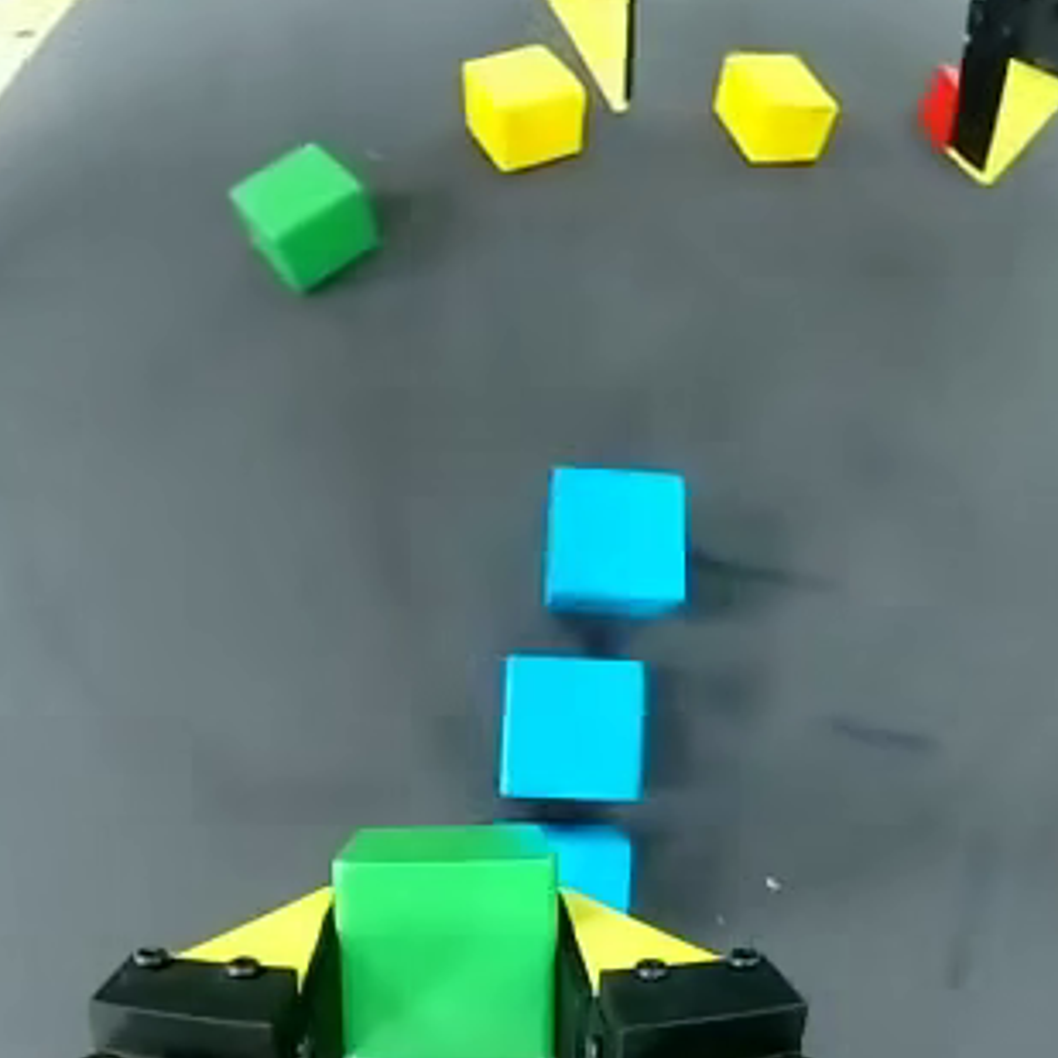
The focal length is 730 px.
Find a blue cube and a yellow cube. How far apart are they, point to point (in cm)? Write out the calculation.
Blue cube: pixel (614, 556), depth ≈ 15.7 cm
Yellow cube: pixel (775, 111), depth ≈ 17.9 cm
Difference in the image plane ≈ 17.3 cm
Depth difference = 17.9 - 15.7 = 2.2 cm
Total distance = √(difference in the image plane² + depth difference²) = √(17.3² + 2.2²) = 17.4 cm
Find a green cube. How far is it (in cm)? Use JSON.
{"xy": [303, 207], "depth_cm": 17.5}
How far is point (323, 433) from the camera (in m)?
0.196
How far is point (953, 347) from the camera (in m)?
0.191
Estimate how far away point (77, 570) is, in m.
0.195
